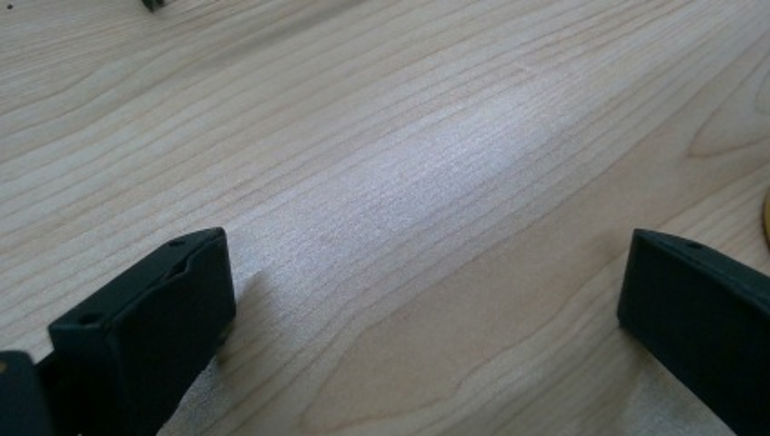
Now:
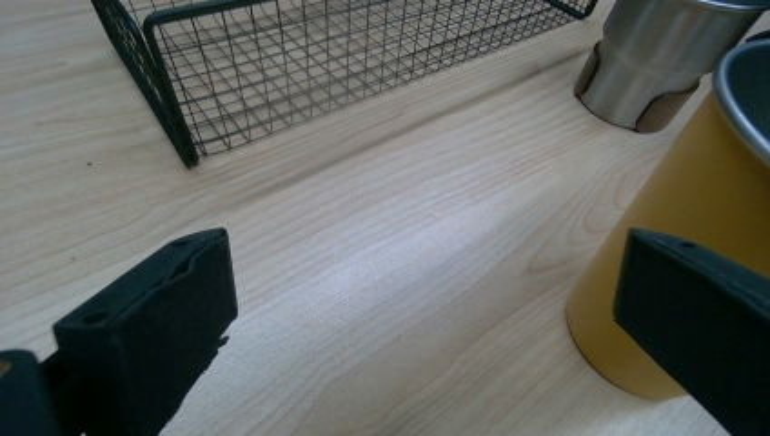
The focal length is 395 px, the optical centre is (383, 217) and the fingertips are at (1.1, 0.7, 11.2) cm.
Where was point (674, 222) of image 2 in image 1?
out of view
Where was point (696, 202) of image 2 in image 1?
out of view
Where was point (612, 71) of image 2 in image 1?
out of view
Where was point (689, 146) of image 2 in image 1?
out of view
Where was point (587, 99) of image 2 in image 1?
out of view
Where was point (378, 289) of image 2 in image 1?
[440, 183]
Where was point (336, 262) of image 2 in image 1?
[373, 142]
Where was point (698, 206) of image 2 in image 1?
out of view
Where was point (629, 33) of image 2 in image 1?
out of view
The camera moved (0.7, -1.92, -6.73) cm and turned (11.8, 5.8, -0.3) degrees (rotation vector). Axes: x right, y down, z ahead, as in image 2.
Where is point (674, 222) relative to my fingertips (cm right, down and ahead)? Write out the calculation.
In image 1: out of view, so can't triangulate
Depth by eye ≈ 10.3 cm
Right of the camera = (x - centre x) × depth / focal length = (674 - 383) × 10.3 / 395 = 7.6 cm
Down from the camera = (y - centre y) × depth / focal length = (222 - 217) × 10.3 / 395 = 0.1 cm
From the fingertips = (right, down, depth) - fingertips = (7.6, 0.1, 10.3) - (1.1, 0.7, 11.2) = (6.5, -0.6, -0.9) cm
Would the fingertips close on that exact spot? no
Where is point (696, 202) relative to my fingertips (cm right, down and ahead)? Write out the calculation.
In image 1: out of view, so can't triangulate
Depth by eye ≈ 9.9 cm
Right of the camera = (x - centre x) × depth / focal length = (696 - 383) × 9.9 / 395 = 7.8 cm
Down from the camera = (y - centre y) × depth / focal length = (202 - 217) × 9.9 / 395 = -0.4 cm
From the fingertips = (right, down, depth) - fingertips = (7.8, -0.4, 9.9) - (1.1, 0.7, 11.2) = (6.7, -1.1, -1.3) cm
Would the fingertips close on that exact spot? no
